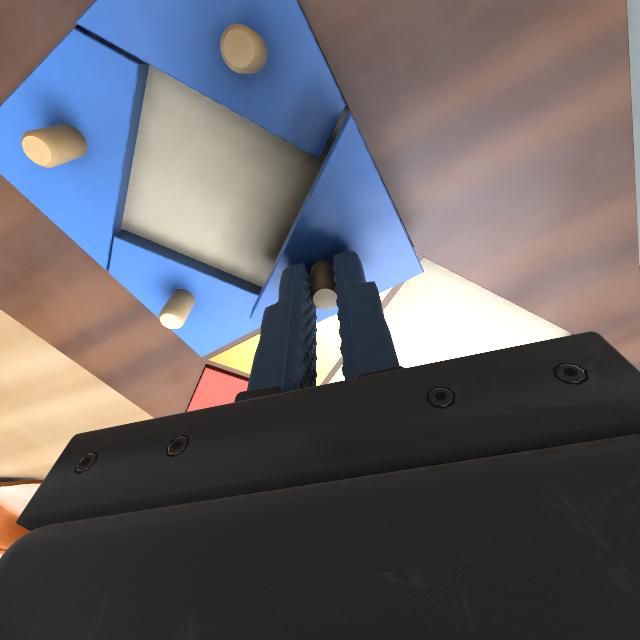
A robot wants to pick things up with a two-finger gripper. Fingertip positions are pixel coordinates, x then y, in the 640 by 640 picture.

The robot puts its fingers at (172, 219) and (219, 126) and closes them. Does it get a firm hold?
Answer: No

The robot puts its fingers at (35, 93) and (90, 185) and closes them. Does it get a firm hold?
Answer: Yes

